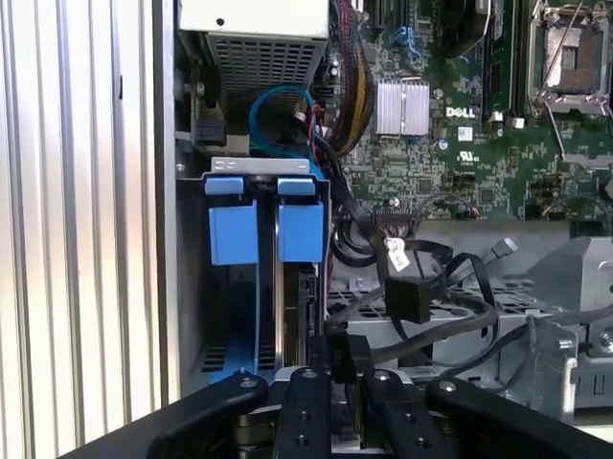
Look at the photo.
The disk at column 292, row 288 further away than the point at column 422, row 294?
Yes.
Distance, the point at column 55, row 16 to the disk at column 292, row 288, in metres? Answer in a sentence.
The actual distance between the point at column 55, row 16 and the disk at column 292, row 288 is close to 0.298 m.
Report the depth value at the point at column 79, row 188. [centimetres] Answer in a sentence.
From the lens, the point at column 79, row 188 is about 30.8 cm away.
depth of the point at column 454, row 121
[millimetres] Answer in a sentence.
Measured from the camera, the point at column 454, row 121 is 319 mm away.
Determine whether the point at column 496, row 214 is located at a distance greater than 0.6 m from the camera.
No.
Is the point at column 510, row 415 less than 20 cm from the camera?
Yes.
